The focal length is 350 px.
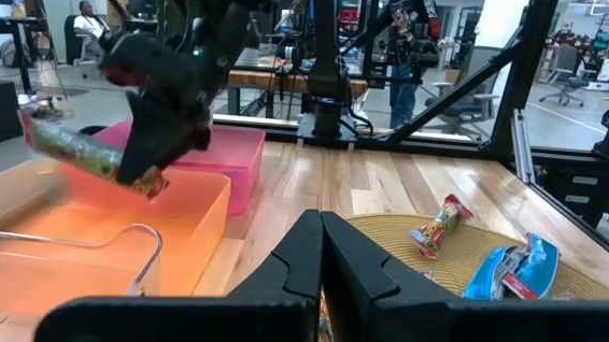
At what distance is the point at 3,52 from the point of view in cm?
381.9

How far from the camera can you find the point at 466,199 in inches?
22.06

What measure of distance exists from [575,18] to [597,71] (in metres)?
0.620

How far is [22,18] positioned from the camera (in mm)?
3452

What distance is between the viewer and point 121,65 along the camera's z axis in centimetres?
25.7

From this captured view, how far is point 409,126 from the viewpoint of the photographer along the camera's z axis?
744 mm

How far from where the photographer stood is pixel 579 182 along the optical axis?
0.712m

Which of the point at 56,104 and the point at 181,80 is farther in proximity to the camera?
the point at 56,104

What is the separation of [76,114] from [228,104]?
232.0 centimetres

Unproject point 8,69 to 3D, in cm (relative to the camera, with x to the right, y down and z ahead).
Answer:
(-345.3, -118.4, 389.5)

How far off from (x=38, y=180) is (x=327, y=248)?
481mm

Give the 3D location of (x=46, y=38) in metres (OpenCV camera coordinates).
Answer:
(-2.915, -1.502, 3.796)

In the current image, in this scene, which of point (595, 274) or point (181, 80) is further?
point (595, 274)

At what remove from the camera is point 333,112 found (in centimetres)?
74.5

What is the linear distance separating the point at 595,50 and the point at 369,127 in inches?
171.78

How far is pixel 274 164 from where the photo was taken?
25.31 inches

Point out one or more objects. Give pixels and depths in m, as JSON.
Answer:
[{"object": "orange bin", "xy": [109, 230], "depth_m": 0.405}]

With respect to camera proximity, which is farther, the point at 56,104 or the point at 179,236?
the point at 56,104
